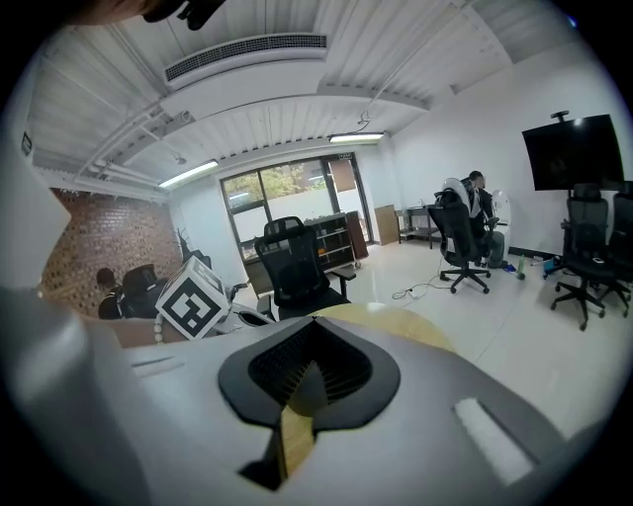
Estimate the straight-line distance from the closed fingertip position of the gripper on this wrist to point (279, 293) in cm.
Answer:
109.8

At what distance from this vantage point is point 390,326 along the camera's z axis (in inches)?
17.09

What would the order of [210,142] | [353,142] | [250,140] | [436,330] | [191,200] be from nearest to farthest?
[436,330], [210,142], [250,140], [191,200], [353,142]

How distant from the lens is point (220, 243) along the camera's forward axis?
10.316 ft

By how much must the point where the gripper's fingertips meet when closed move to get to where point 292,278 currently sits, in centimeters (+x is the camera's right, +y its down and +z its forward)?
(-18.3, 17.3, 104.8)

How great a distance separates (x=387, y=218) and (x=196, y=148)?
4.550 meters

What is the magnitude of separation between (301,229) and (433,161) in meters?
3.169

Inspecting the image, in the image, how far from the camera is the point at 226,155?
2651 millimetres

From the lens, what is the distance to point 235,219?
339.4 cm

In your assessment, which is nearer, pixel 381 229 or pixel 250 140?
pixel 250 140

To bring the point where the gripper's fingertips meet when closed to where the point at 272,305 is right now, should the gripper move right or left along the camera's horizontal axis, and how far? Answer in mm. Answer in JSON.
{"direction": "left", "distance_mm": 685}

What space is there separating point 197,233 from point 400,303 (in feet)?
13.674

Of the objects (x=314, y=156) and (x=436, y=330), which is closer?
(x=436, y=330)

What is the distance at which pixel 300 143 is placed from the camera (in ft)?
9.938

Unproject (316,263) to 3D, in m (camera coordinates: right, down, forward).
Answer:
(0.005, 0.112, 1.203)

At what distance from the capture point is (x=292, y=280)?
3.784ft

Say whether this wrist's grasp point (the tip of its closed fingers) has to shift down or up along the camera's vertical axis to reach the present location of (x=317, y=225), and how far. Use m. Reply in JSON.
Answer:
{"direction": "up", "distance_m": 0.488}

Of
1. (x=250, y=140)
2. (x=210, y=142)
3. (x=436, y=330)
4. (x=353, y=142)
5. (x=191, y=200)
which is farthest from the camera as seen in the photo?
(x=353, y=142)

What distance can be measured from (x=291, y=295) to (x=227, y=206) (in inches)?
128.67

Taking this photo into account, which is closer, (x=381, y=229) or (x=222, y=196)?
(x=222, y=196)

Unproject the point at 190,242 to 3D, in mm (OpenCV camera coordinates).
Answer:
(-3006, -167, 2944)

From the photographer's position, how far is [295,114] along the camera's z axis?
2034 millimetres

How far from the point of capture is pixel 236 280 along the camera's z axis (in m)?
3.323

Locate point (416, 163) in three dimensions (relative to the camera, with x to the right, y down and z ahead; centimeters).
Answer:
(224.5, -192.7, 269.5)

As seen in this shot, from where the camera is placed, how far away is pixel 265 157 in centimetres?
302.3

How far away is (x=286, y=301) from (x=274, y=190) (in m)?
3.137

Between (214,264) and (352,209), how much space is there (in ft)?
12.445
